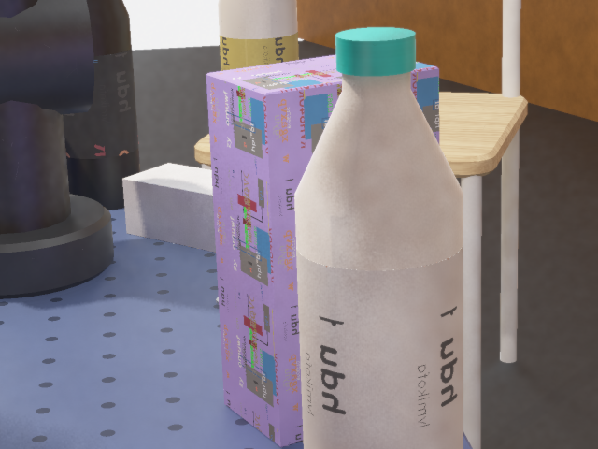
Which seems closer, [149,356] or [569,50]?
[149,356]

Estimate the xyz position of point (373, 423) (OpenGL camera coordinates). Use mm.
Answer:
(28, -76, -541)

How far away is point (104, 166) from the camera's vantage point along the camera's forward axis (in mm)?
1031

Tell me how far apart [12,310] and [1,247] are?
0.04 m

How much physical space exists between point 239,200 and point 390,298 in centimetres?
14.3

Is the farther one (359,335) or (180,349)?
(180,349)

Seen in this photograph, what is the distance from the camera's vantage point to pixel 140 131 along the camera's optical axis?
4135 millimetres

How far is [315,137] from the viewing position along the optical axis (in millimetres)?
626

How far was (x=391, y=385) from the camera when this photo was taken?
0.54 m

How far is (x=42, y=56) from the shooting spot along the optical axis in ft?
2.76

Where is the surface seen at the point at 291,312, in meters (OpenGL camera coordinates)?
(-0.004, -0.040, -0.642)

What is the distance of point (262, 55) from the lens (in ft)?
3.46

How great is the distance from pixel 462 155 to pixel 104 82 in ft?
3.23

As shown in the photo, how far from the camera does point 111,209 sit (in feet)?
3.42

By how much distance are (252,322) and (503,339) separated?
178.3cm

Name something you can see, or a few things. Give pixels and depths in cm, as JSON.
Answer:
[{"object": "bottle", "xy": [379, 263], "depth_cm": 52.2}]

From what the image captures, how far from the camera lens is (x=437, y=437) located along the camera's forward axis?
55.0cm

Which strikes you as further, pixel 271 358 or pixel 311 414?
pixel 271 358
